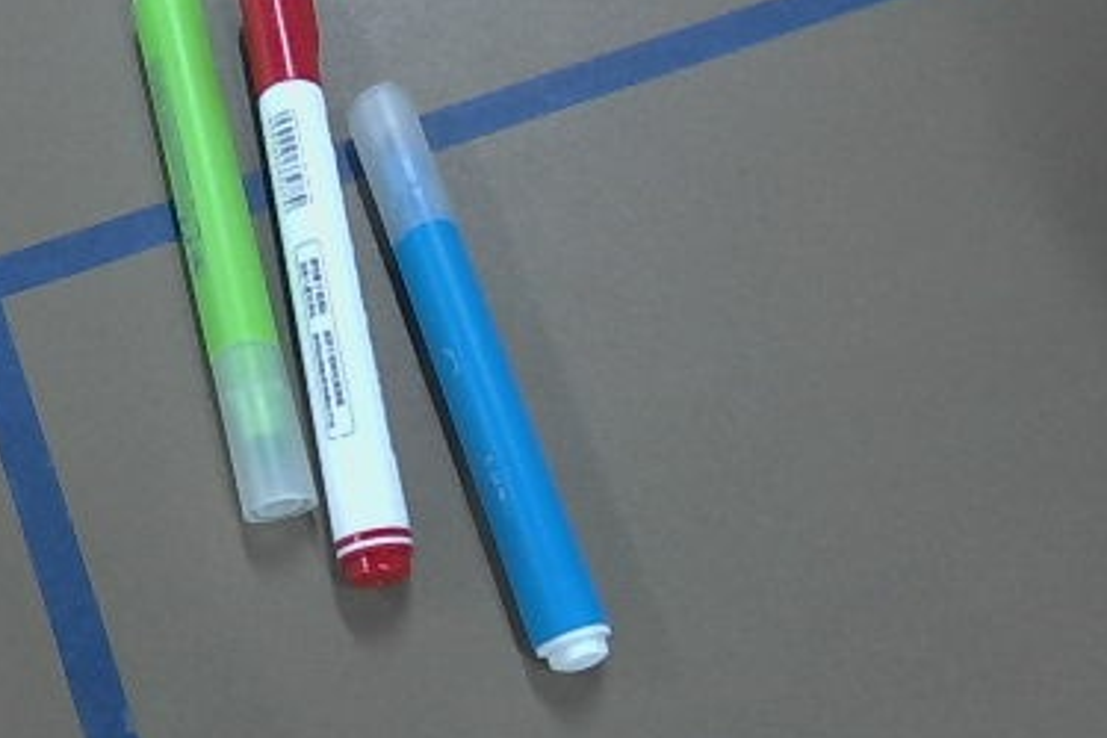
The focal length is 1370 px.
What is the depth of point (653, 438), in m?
0.29
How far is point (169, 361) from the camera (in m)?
0.30
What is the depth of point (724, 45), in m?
0.32
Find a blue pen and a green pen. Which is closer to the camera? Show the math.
Blue pen: at (562, 609), depth ≈ 26.4 cm
Green pen: at (166, 10), depth ≈ 31.0 cm
Comparison: 26.4 < 31.0
Answer: blue pen
